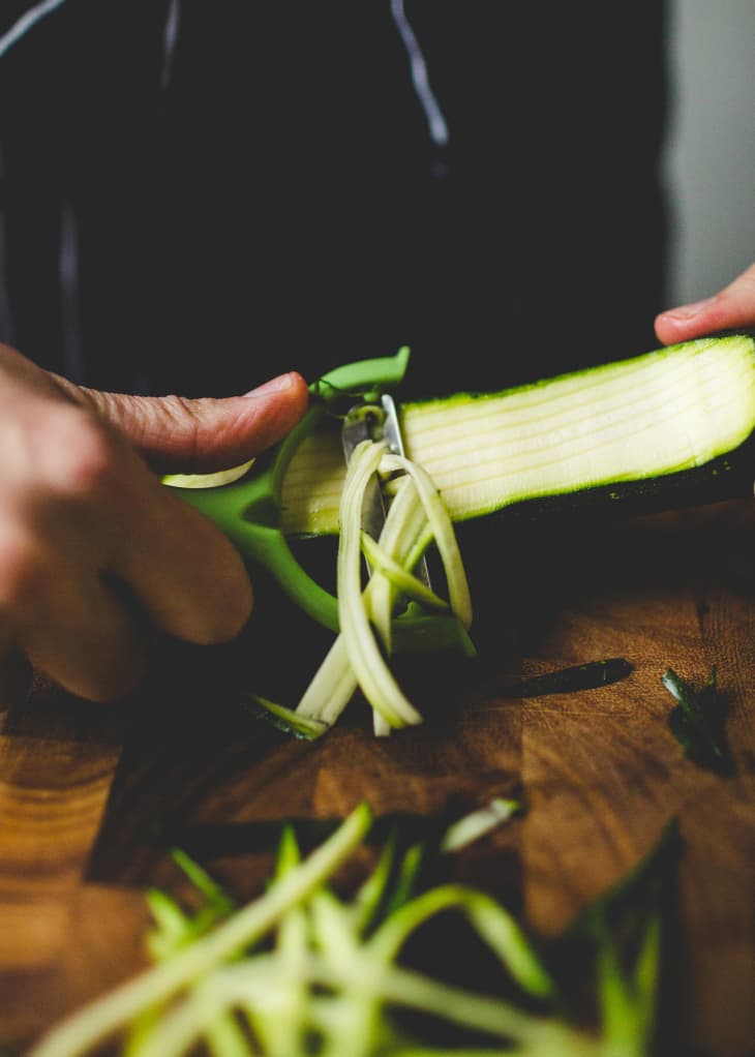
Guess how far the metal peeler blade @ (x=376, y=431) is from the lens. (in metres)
0.342 m.
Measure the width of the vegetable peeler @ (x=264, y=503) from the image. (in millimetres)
58 mm.
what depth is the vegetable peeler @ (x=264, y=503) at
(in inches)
12.7 in.
